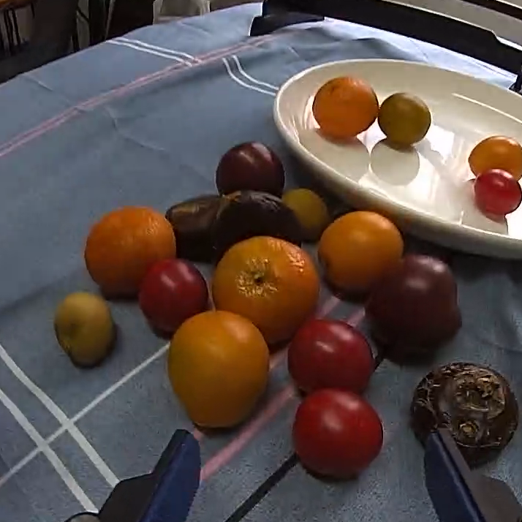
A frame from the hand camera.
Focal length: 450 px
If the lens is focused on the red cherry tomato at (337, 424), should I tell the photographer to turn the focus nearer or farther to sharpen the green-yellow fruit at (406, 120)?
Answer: Farther
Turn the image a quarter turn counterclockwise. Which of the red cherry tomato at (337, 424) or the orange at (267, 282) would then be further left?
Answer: The orange
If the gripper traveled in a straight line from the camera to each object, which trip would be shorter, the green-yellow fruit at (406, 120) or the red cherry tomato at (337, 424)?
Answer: The red cherry tomato
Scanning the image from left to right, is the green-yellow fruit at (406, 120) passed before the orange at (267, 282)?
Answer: No
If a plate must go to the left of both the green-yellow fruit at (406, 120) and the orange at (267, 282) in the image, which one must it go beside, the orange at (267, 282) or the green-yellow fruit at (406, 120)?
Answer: The orange
